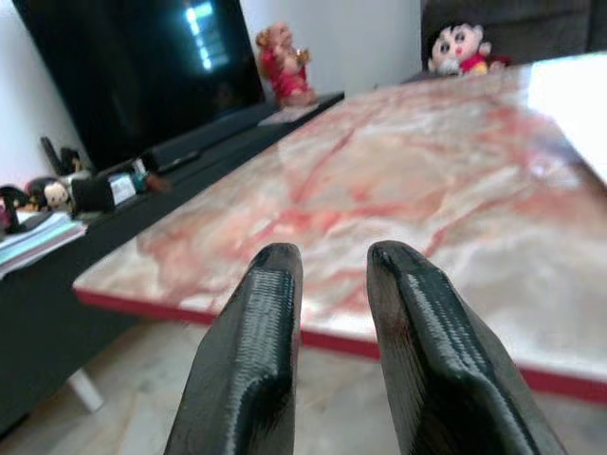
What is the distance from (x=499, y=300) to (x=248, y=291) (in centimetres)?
20.5

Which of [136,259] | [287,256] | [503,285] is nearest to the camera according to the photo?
[287,256]

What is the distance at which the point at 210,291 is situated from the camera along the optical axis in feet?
1.03

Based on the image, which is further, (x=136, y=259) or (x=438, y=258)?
(x=136, y=259)

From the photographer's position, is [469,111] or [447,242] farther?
[469,111]

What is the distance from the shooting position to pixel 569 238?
0.26 meters

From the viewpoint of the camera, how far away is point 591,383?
17.3cm

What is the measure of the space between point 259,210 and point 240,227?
41 mm

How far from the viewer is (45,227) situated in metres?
0.95

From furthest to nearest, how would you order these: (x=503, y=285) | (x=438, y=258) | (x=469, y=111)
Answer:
1. (x=469, y=111)
2. (x=438, y=258)
3. (x=503, y=285)

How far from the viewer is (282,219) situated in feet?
1.33

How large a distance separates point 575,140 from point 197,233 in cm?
40.0

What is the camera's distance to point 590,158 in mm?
338

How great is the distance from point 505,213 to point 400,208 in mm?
90

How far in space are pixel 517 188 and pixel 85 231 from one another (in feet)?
3.40

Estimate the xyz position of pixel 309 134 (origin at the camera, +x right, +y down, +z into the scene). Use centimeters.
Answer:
(0.8, -17.1, 72.2)

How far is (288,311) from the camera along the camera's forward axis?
2.58 inches

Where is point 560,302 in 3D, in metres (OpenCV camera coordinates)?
(0.143, 0.043, 0.215)

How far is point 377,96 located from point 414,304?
89.6cm

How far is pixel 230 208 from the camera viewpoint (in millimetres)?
472

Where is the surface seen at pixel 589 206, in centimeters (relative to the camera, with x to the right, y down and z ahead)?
(21.7, -1.5, 29.3)

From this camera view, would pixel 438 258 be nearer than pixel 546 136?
Yes

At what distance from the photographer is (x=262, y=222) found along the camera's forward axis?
41.3 centimetres
